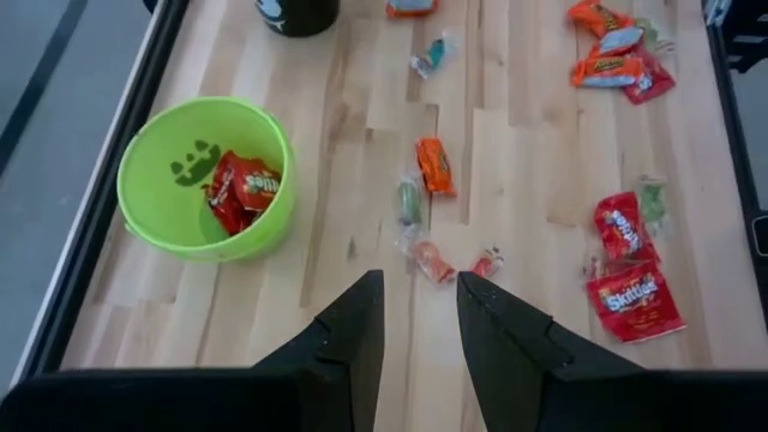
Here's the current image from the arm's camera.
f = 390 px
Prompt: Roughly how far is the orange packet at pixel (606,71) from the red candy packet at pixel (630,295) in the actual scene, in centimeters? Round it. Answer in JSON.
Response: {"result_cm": 28}

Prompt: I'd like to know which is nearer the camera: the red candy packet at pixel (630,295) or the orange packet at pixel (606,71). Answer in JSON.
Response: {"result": "red candy packet"}

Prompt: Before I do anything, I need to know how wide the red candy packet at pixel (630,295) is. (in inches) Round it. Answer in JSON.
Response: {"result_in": 3}

